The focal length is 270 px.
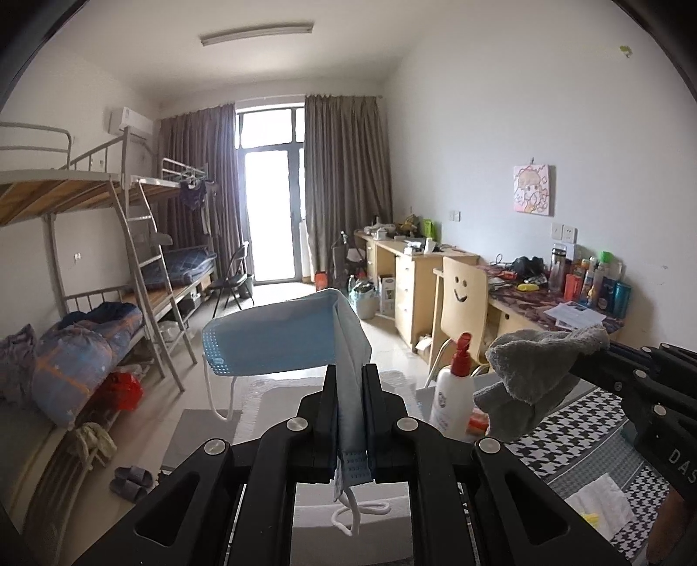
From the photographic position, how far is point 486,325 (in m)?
1.086

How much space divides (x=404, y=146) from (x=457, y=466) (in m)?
3.464

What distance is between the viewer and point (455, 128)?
71.01 inches

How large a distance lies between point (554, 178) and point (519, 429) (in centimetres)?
152.5

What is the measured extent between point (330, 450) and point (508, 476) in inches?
2.07

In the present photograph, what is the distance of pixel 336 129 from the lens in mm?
3132

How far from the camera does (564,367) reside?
0.296 feet

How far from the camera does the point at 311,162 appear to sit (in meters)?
3.250

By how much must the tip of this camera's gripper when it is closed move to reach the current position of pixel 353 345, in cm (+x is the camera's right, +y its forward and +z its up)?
(0.2, -2.0, 1.7)

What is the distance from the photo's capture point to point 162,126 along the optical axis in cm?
254.0

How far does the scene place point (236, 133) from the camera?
2.971 meters

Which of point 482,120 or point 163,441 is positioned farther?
point 482,120

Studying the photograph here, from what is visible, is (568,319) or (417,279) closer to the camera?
(568,319)

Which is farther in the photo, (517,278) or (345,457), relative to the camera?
(517,278)

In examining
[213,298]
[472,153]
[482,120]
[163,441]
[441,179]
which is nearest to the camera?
[163,441]

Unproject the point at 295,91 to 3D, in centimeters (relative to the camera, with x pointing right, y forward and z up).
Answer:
(-77.2, 282.3, 296.1)

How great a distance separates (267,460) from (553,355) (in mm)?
116

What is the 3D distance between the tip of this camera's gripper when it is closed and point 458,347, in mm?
217

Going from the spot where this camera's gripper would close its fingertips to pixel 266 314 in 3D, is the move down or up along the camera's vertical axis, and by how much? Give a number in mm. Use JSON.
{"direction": "up", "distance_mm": 30}

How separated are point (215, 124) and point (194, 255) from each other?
6.175 feet

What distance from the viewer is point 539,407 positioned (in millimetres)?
127

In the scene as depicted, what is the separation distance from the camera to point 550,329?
698mm

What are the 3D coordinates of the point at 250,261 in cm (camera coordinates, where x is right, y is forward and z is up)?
(-143.0, 363.8, 59.9)

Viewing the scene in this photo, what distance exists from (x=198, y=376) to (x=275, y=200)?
2659 mm

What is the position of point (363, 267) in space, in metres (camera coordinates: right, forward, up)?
(0.159, 3.148, 0.430)

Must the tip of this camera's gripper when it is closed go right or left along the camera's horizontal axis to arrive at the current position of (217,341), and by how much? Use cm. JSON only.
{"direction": "left", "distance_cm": 6.9}

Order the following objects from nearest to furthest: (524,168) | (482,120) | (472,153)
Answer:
(524,168), (482,120), (472,153)
